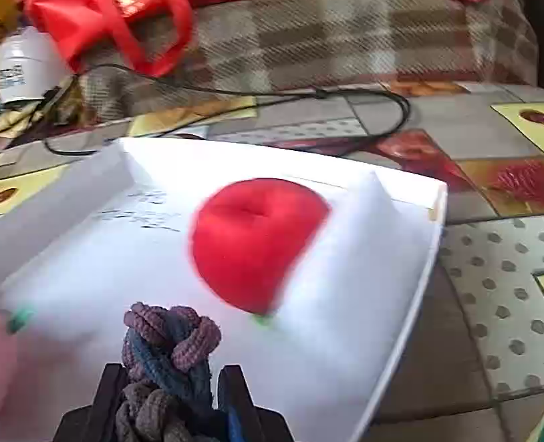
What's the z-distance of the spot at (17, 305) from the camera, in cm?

About 21.5 cm.

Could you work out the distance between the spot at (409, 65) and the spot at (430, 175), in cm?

About 33.1 cm.

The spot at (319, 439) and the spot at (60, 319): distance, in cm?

About 15.3 cm.

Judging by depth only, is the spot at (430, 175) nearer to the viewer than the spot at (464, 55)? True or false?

True.

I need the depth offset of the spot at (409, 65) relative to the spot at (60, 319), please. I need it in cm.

About 35.0 cm.

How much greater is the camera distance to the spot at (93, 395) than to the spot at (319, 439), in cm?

About 2.2 cm.

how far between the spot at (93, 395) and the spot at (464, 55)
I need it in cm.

About 60.6 cm.

